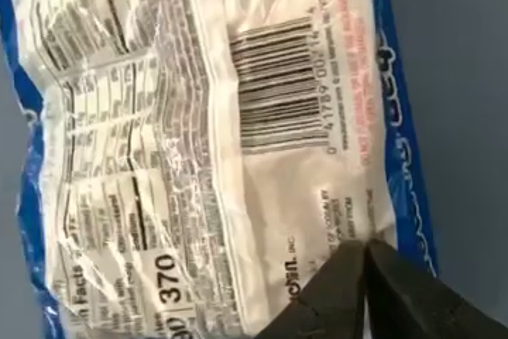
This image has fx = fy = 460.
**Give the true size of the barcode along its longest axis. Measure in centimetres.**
2.7 cm

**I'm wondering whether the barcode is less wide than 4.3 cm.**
Yes

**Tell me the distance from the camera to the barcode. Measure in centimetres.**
10.0 cm

